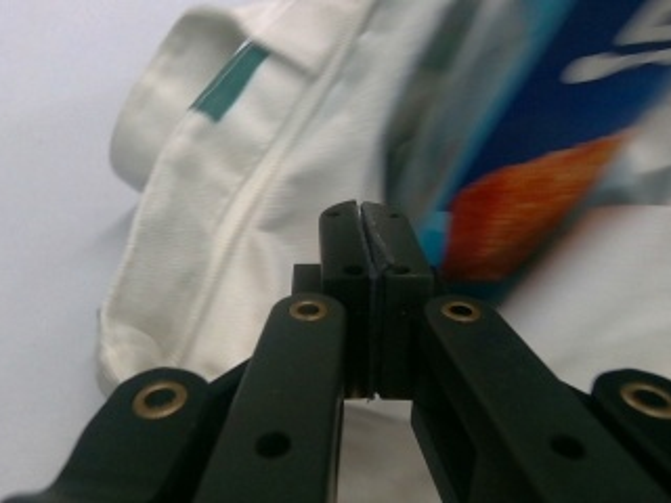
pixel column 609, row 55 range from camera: 99 millimeters
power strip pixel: not visible
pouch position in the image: column 554, row 135
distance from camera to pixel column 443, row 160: 120 millimeters
